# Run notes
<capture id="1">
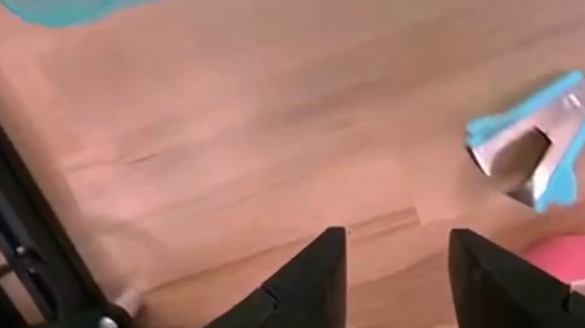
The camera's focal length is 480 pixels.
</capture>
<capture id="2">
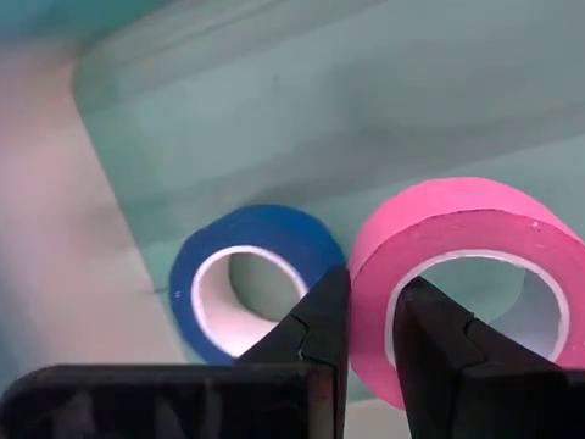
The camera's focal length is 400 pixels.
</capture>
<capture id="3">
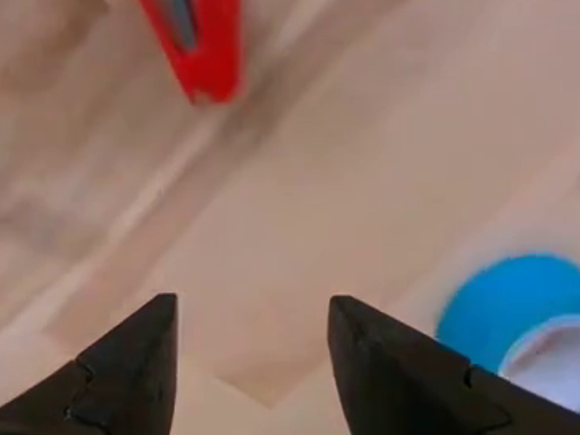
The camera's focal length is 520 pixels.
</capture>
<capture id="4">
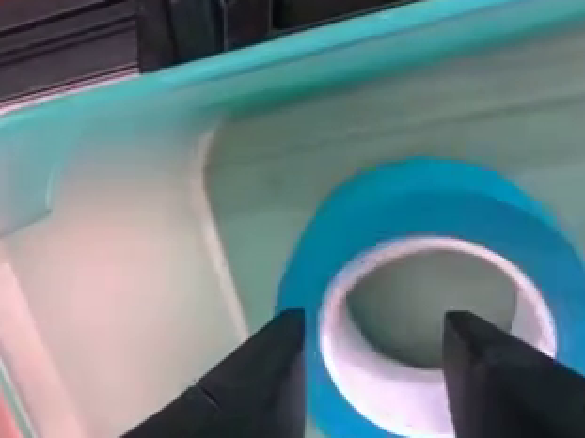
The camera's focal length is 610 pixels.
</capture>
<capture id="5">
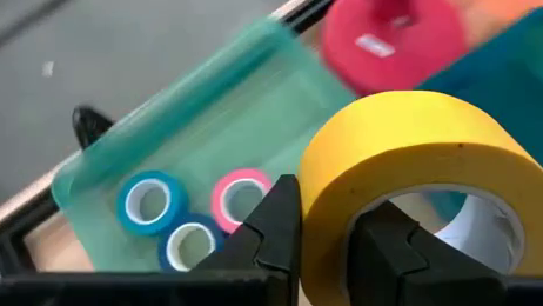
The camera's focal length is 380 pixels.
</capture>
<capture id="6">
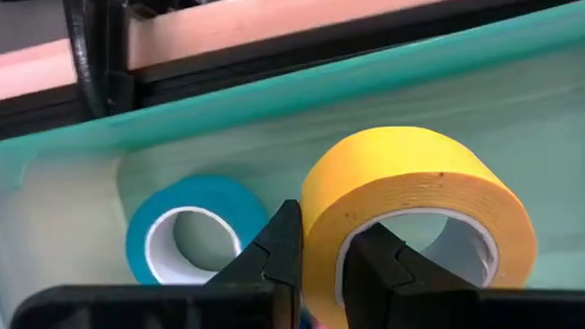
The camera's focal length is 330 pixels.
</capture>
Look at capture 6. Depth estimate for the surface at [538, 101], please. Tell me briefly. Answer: Close to 143 millimeters.
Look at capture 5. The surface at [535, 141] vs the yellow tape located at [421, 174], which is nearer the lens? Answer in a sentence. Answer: It looks like the yellow tape located at [421, 174] is nearer.
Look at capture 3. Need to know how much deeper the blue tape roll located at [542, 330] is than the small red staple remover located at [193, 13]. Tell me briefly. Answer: 51 millimeters farther.
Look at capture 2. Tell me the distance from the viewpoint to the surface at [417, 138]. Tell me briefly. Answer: 129 millimeters.
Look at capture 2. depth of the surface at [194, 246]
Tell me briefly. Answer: Roughly 138 millimeters from the viewpoint.
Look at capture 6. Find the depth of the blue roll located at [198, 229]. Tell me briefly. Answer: Somewhere near 166 millimeters.
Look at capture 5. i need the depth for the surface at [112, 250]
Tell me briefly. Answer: Maybe 377 millimeters.
